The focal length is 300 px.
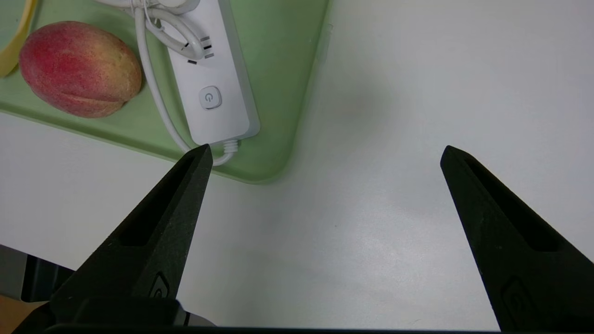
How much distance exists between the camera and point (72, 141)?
0.288 metres

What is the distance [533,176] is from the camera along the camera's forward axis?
227mm

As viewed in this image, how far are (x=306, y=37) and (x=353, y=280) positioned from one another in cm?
20.6

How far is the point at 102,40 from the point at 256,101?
12.1cm

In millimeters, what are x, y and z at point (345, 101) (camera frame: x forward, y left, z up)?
(243, -37, 55)

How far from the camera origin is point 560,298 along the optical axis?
59mm

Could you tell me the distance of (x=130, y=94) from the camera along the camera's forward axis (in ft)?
0.814

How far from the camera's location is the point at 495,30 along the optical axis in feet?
0.724

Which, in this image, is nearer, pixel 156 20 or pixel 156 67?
pixel 156 20

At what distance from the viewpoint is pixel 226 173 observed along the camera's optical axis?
0.264 m

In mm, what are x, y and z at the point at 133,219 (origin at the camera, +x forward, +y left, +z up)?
(80, 44, -14)

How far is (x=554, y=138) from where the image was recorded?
22.2 cm

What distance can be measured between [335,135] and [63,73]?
198 millimetres

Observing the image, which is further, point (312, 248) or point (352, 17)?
point (312, 248)

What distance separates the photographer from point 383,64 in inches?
9.27

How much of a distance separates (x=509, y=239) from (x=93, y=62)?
258 mm

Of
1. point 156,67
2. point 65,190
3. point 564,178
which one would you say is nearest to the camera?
point 564,178

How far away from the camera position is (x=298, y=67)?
0.804ft

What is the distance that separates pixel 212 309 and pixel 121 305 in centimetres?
25.6

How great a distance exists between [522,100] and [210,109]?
0.767ft

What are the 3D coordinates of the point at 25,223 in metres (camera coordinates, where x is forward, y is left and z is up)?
(0.308, 0.282, -0.057)

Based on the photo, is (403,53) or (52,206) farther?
(52,206)

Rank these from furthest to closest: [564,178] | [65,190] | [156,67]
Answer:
[65,190] → [156,67] → [564,178]
